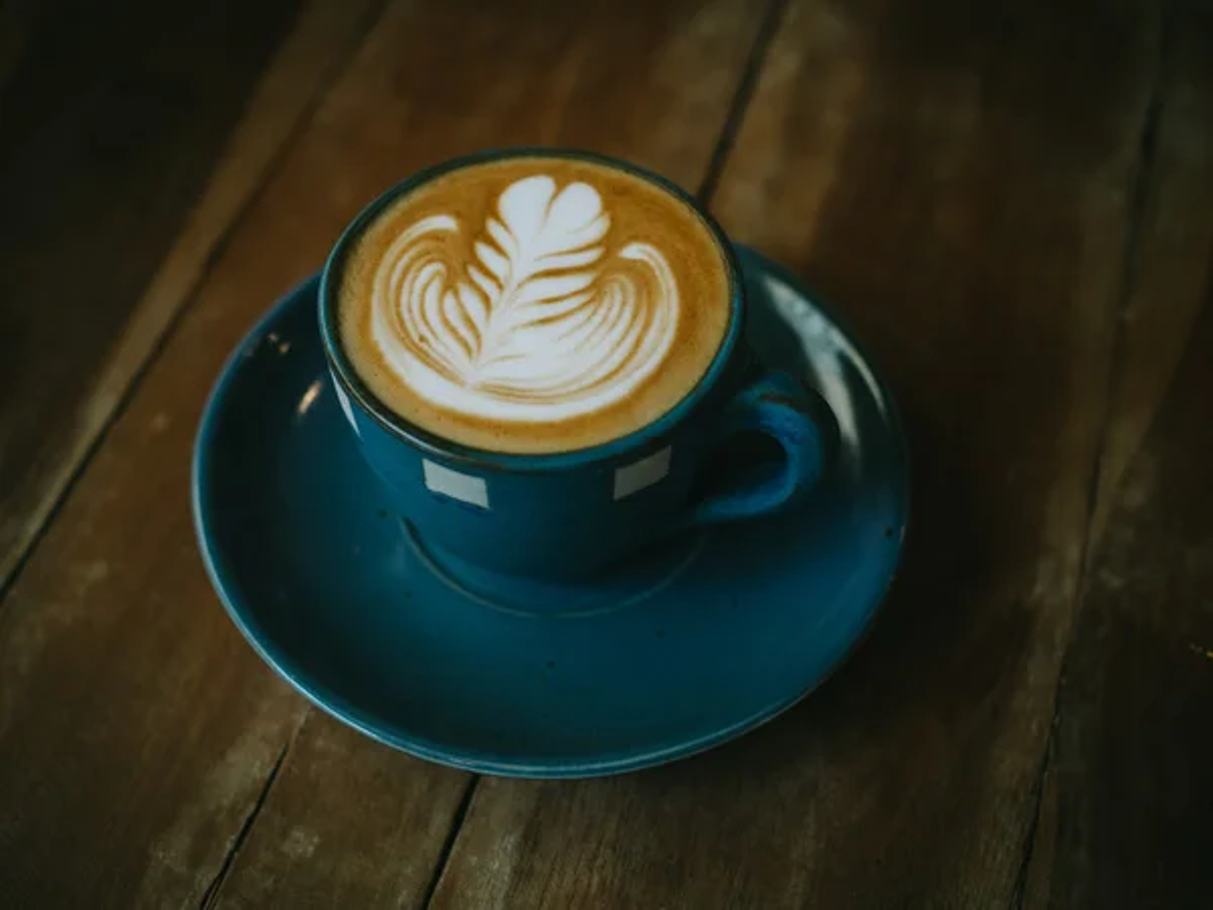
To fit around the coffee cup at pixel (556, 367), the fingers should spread 9.0 cm.
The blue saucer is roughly 15.2 cm across.
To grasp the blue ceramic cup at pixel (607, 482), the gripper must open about 8.6 cm.
